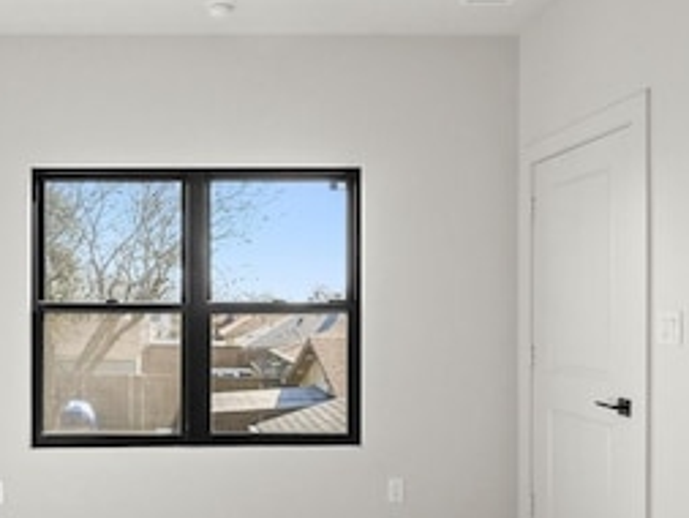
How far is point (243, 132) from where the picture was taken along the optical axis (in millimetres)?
4539

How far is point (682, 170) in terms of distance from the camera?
339 centimetres

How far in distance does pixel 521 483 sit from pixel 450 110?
198cm

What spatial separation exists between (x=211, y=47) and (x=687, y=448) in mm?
2899

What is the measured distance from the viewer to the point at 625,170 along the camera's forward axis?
3752 millimetres

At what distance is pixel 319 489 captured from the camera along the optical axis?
4477 millimetres

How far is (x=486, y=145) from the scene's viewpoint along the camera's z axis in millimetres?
4765

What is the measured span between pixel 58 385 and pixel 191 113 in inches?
63.0

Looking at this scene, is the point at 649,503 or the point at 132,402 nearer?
the point at 649,503

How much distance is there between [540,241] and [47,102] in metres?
2.61

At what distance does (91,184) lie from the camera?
4.46 m

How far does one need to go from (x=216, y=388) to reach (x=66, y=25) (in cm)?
202

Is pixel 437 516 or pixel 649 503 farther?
pixel 437 516

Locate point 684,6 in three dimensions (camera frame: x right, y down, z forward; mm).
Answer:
(1165, -880, 3373)

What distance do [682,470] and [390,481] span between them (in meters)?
1.62

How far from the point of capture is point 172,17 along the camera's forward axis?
13.9ft

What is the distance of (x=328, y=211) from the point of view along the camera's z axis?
4.69 meters

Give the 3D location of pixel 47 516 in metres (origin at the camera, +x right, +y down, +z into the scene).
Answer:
(-1.54, 1.33, 4.20)

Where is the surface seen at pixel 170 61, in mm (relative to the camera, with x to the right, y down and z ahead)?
(-931, -1034, 4495)

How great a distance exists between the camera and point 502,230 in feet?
15.6
